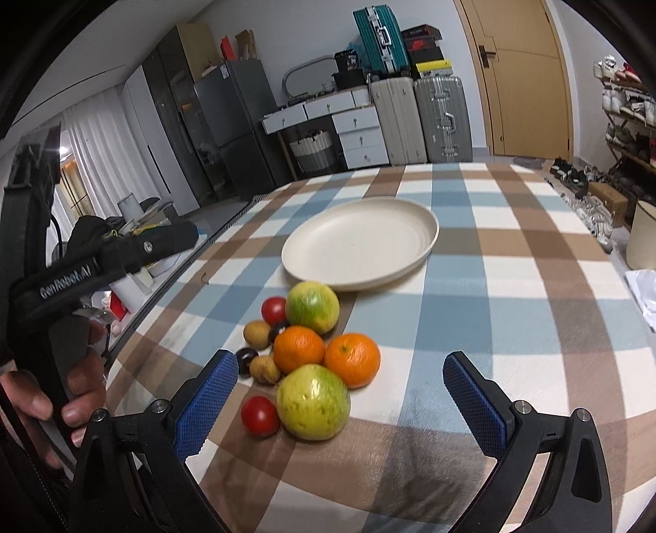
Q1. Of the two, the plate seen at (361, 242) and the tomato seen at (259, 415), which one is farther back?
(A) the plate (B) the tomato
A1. (A) the plate

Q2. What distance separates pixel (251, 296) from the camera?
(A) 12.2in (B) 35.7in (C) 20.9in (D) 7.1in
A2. (A) 12.2in

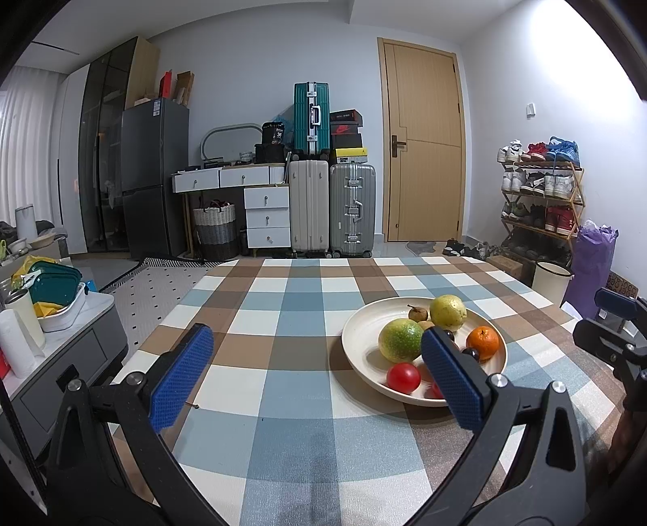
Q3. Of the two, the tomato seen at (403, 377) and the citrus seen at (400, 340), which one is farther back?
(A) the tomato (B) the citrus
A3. (B) the citrus

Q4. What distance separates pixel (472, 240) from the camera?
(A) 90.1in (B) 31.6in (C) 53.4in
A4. (A) 90.1in

